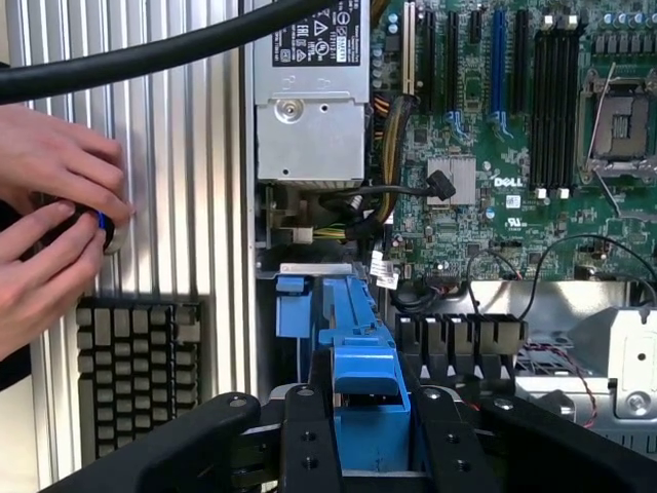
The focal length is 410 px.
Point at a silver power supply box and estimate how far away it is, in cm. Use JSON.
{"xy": [311, 71], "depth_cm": 23.0}
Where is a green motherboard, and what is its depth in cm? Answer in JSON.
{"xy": [505, 123], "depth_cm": 36.0}
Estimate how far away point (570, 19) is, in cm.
34.4
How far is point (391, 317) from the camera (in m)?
0.390
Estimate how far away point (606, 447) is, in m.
0.084
